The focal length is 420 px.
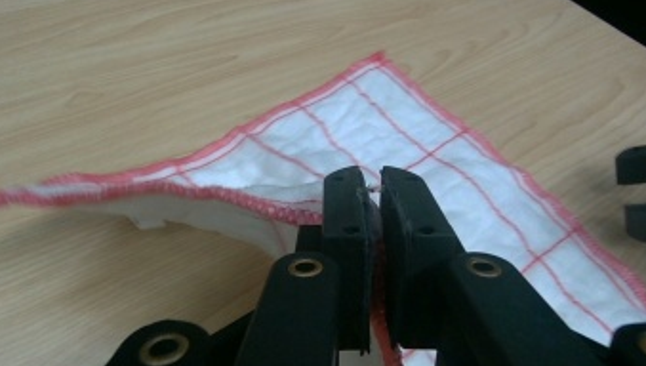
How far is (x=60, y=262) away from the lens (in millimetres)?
187

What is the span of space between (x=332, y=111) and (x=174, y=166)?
0.356 ft

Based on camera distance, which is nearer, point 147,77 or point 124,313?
point 124,313

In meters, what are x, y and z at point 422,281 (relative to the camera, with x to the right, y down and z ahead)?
(0.019, 0.019, 0.078)

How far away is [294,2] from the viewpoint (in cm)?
35.6

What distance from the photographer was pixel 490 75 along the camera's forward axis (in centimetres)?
33.6

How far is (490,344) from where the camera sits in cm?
5.5

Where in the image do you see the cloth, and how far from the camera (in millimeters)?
[404,142], 271 millimeters

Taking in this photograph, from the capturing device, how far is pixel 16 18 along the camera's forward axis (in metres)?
0.287

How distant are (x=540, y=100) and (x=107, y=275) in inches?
12.72

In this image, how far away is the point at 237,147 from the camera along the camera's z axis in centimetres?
24.2

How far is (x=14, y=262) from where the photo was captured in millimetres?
184

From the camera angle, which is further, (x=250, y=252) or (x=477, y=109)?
(x=477, y=109)

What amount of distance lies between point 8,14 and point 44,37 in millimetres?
36

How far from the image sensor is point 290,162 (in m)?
0.239

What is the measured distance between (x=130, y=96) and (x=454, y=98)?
22.3 cm

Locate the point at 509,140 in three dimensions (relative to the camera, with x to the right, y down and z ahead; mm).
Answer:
(132, -30, 289)

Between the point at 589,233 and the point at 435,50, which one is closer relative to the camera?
the point at 589,233
